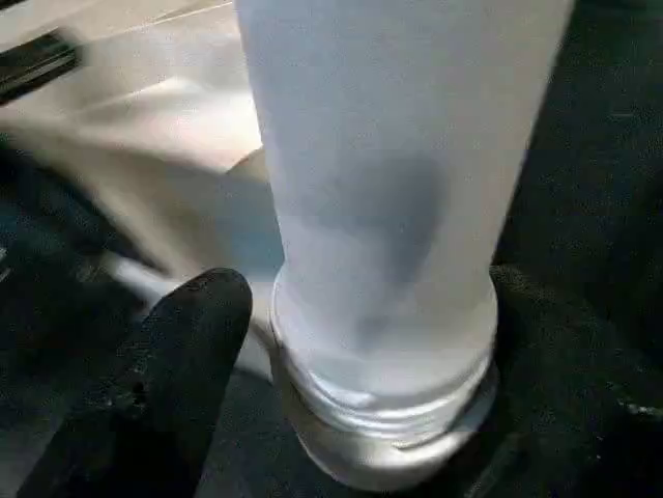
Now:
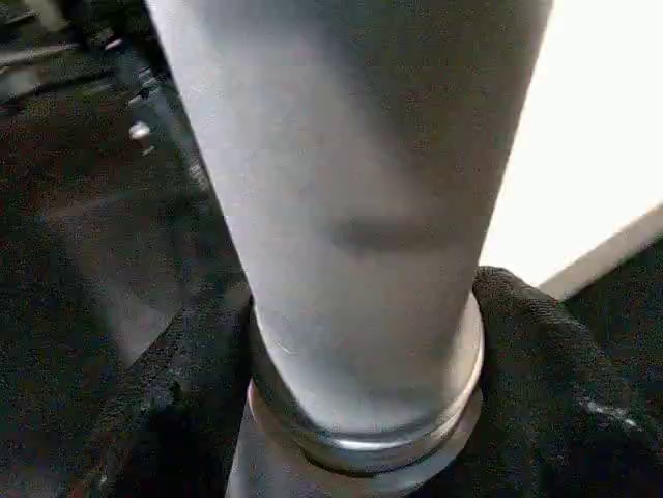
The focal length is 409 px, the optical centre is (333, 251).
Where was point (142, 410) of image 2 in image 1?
on the gripper
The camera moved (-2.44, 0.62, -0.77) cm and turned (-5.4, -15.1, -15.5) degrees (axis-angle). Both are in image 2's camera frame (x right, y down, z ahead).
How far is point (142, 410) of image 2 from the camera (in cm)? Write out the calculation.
Match in image 1: it moves with the camera, so can't triangulate
Depth ≈ 5.8 cm
